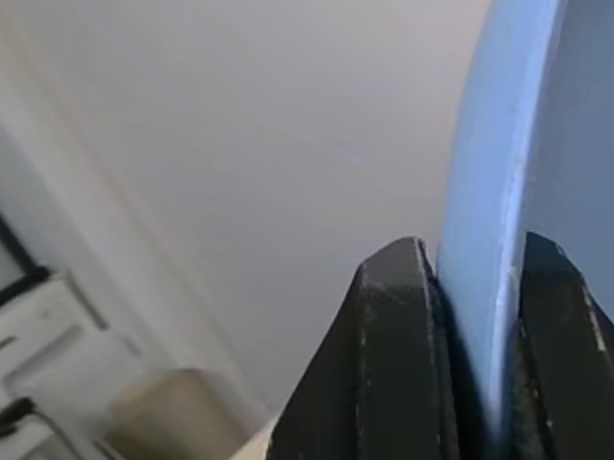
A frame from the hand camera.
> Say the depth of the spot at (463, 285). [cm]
Somewhere near 7.5 cm.
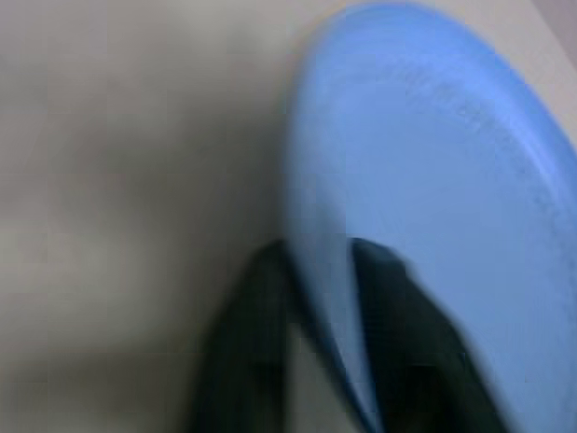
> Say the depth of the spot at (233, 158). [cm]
Somewhere near 10.5 cm.
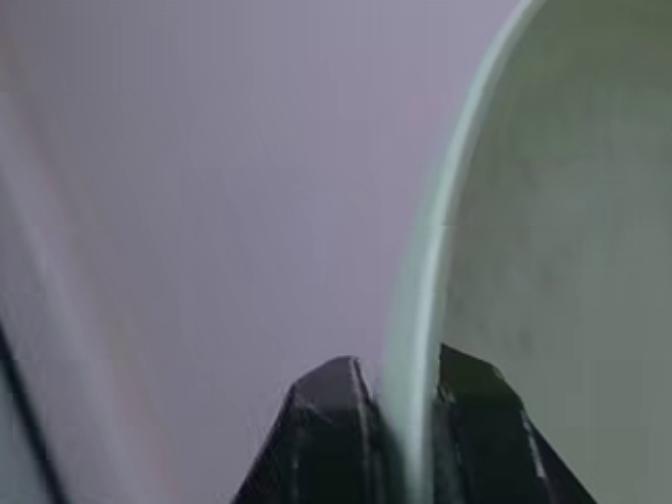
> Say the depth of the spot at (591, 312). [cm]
Somewhere near 13.0 cm.
